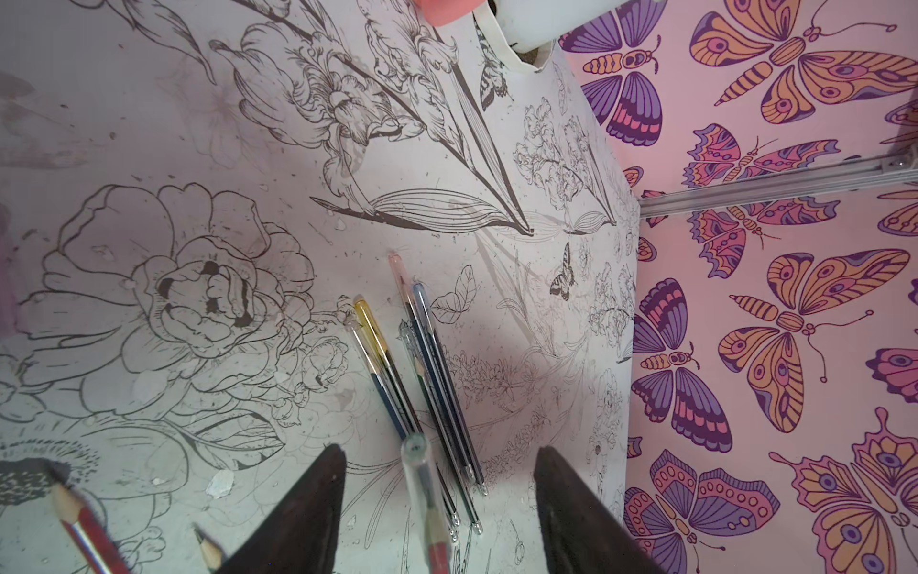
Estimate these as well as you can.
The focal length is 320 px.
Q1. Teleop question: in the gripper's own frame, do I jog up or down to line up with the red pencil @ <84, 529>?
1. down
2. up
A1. 1

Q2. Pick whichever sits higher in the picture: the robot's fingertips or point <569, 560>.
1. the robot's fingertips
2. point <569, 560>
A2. 1

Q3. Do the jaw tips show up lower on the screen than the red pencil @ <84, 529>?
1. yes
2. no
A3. 2

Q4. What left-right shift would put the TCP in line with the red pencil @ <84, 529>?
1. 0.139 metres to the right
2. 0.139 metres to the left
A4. 2

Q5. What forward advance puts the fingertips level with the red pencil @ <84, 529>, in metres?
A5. 0.008 metres

